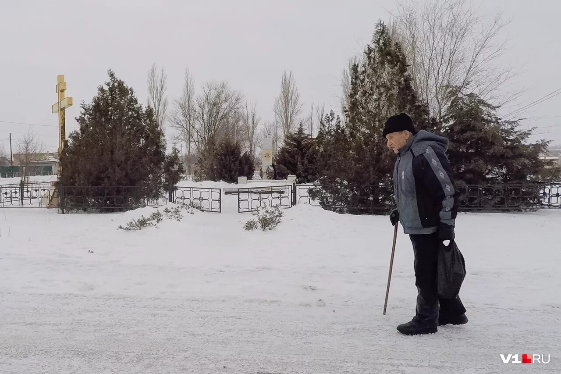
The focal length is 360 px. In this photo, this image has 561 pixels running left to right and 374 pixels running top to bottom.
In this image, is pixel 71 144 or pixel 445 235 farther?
pixel 71 144

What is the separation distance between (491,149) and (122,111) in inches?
460

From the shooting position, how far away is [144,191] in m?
11.5

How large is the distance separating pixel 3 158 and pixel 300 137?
185 ft

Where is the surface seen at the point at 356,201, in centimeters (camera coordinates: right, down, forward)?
(225, 43, 1072)

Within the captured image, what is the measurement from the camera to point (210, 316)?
141 inches

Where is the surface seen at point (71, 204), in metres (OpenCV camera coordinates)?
(-6.61, 0.54, 11.38)

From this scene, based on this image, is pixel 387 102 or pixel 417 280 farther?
pixel 387 102

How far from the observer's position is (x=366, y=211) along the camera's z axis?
10.7 meters

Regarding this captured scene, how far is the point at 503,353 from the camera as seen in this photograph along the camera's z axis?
113 inches

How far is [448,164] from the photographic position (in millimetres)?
3102

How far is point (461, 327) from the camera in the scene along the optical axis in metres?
3.29

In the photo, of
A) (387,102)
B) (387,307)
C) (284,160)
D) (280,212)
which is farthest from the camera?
(284,160)

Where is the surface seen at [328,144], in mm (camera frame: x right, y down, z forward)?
(1534, -1332, 11406)

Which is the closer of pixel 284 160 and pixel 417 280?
pixel 417 280

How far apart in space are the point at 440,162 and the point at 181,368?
2.63 meters

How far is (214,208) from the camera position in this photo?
12.7m

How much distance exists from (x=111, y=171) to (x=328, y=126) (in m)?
6.99

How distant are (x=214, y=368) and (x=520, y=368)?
7.38 ft

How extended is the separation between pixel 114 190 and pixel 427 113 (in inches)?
387

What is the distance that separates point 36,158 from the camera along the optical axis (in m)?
34.7

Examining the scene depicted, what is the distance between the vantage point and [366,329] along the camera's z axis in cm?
327

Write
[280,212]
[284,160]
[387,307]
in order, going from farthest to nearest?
[284,160] > [280,212] > [387,307]
